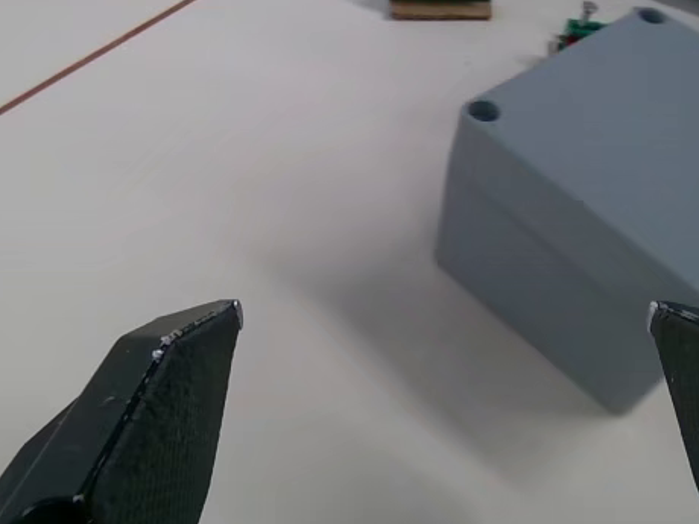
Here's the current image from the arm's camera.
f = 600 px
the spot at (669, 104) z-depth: 0.142 m.
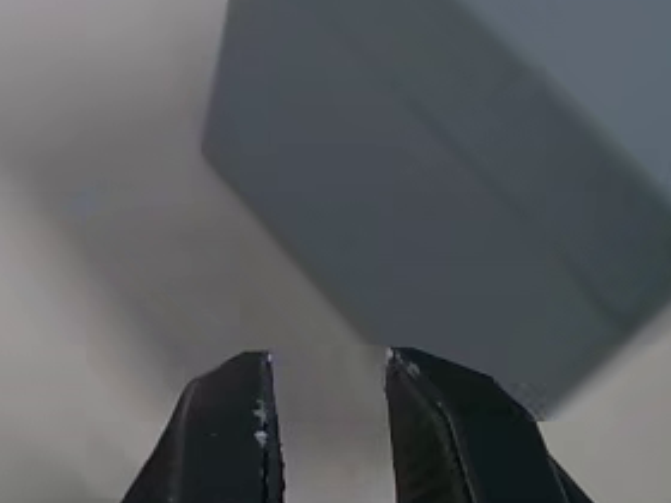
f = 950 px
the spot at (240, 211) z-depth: 0.161 m.
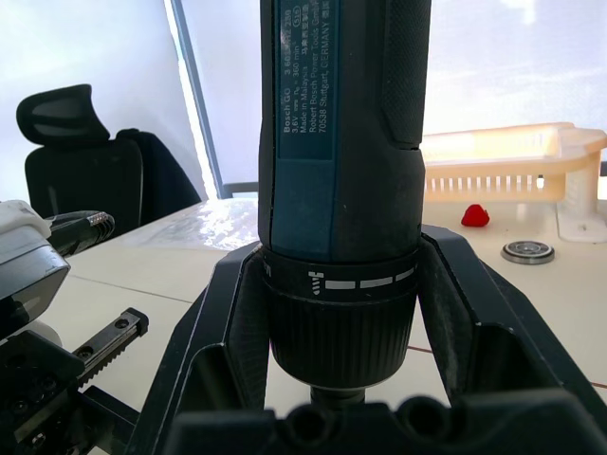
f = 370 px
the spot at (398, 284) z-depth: 0.080 m.
